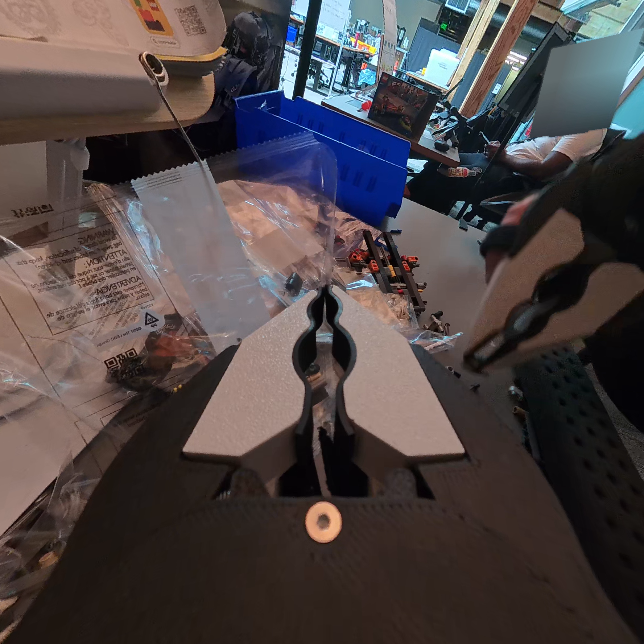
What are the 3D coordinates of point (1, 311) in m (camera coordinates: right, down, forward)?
(-0.228, -0.007, 0.213)

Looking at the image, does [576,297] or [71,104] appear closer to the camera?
[71,104]

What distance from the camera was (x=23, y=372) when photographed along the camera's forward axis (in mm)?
189

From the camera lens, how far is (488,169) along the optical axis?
1.502m

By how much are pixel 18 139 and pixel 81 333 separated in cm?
13.6

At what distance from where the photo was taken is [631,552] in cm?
20.3

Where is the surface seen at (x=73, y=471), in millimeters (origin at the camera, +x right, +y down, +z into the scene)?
(-138, 84, 167)

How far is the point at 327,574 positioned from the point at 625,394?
48.9 cm

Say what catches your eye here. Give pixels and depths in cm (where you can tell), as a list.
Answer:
- clear plastic bag (241, 216)
- seated person (535, 156): 154.6 cm
- blue bin (354, 152): 43.0 cm
- instruction booklet (90, 8): 12.3 cm

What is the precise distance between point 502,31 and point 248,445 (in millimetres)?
4186

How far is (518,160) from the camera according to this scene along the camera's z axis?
1.534m

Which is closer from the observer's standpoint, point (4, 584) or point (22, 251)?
point (4, 584)

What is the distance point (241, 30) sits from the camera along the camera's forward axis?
416 mm

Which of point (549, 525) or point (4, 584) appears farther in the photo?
point (4, 584)

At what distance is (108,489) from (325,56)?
21.900ft

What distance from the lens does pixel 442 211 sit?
1.790 metres

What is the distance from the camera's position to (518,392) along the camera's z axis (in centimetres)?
30.8

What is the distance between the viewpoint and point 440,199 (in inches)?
67.32
